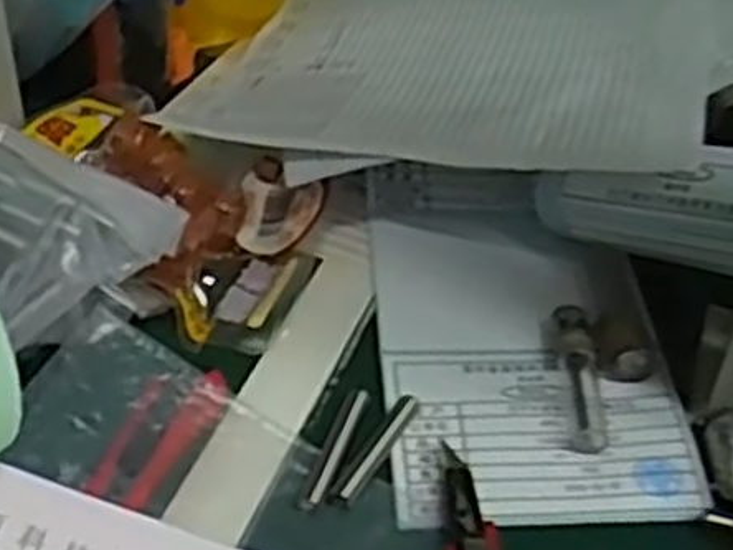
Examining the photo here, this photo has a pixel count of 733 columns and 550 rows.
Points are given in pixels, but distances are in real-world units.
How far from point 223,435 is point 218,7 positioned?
0.26 m

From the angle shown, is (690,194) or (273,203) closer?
(690,194)

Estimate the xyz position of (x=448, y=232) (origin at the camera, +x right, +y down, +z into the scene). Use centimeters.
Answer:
(3.2, -1.7, 46.9)

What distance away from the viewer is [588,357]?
1.357 feet

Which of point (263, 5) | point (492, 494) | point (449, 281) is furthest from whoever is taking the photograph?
point (263, 5)

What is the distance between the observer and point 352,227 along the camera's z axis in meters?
0.47

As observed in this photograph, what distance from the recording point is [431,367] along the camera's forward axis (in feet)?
1.37

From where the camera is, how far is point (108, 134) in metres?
0.46

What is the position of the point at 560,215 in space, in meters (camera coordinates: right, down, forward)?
(0.073, -0.022, 0.449)

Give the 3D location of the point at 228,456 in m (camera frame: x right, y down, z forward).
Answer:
(-0.045, 0.059, 0.382)

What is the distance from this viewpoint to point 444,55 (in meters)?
0.51

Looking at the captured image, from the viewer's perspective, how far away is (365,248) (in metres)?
0.46

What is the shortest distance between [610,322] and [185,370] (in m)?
0.15

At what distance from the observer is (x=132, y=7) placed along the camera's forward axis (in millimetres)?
500

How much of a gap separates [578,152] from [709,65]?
6.7 cm

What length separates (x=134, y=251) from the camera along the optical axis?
0.39 meters

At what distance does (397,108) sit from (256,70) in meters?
0.09

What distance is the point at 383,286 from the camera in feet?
1.46

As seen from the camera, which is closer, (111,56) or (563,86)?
(563,86)

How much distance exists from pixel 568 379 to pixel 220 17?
26.6cm

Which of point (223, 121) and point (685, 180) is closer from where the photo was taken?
point (685, 180)

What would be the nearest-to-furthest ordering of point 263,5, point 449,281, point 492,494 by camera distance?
point 492,494, point 449,281, point 263,5

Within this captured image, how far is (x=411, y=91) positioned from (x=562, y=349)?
13.0cm
